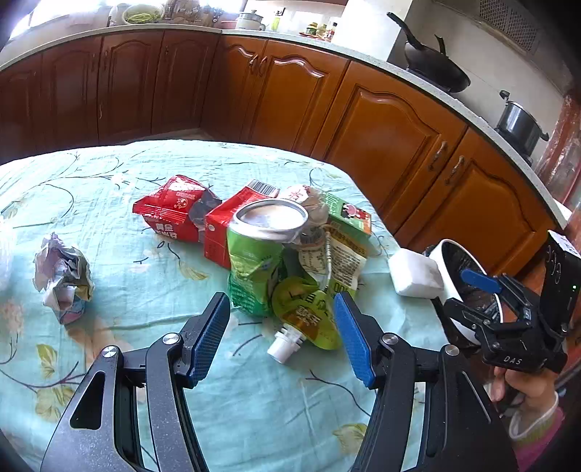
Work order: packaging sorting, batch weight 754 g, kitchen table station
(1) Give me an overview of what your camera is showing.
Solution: A table covered with a light blue flowered cloth holds a pile of crumpled packaging in red, green and other colours, with your black gripper fingers reaching in from below. Behind it are brown wooden kitchen cabinets with cookware on the counter. On the right, a hand holds another black device near a white-rimmed bin.
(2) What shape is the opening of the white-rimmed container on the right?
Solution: The opening is round.
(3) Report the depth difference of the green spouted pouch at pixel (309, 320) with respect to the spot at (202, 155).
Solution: About -0.150 m
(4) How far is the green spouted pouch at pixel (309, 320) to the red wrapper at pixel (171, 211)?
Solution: About 0.137 m
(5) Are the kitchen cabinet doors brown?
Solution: Yes, they're brown.
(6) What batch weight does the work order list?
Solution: The work order lists a batch weight of 754 g.
